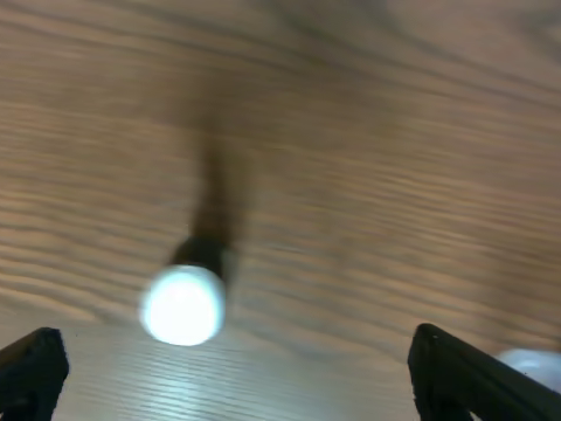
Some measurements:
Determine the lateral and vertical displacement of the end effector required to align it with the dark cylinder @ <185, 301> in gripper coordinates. 1.6 centimeters to the left; 2.3 centimeters down.
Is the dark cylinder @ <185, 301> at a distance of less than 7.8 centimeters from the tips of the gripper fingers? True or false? True.
